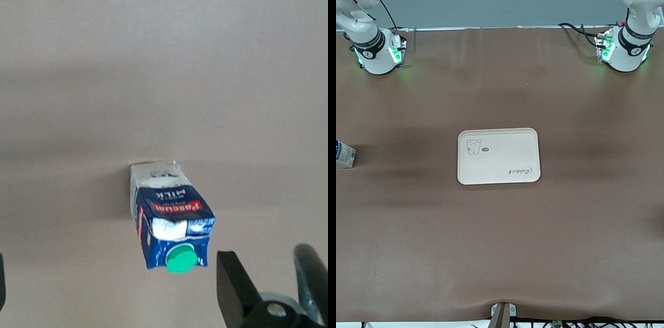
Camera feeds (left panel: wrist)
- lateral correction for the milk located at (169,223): Right.
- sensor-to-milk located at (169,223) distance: 36.5 cm.
